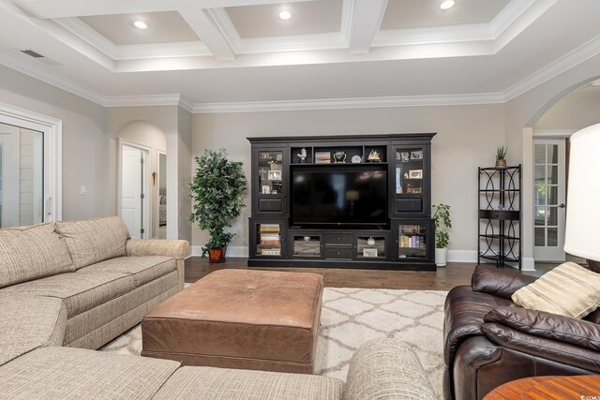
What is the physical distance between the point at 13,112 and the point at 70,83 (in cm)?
91

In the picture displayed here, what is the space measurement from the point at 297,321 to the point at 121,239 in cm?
233

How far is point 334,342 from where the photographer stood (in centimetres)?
210

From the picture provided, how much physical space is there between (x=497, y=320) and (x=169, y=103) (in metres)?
5.01

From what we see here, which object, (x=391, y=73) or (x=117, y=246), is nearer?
(x=117, y=246)

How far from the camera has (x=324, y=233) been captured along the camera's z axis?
445 centimetres

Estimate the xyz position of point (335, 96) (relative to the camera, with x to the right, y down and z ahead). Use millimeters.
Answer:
(575, -1687, 4656)

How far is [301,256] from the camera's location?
4.54 m

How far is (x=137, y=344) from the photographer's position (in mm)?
2082

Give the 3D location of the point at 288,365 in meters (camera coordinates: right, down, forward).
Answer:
(-0.06, 0.87, 1.49)

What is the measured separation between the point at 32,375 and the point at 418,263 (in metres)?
4.23

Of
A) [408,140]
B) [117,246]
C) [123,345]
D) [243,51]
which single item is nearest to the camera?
[123,345]

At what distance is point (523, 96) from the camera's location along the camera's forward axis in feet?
13.5

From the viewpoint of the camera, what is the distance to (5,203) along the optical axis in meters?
3.41

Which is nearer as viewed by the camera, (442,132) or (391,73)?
(391,73)

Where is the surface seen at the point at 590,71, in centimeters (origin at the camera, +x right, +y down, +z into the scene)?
(316, -140, 310)

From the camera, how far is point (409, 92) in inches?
175

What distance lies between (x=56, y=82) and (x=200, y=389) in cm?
472

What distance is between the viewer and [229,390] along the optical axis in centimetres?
91

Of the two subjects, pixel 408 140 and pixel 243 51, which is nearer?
pixel 243 51

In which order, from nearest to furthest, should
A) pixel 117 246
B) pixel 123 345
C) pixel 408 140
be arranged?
pixel 123 345
pixel 117 246
pixel 408 140

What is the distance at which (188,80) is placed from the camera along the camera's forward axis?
4008 mm

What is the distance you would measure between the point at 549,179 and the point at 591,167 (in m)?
5.35
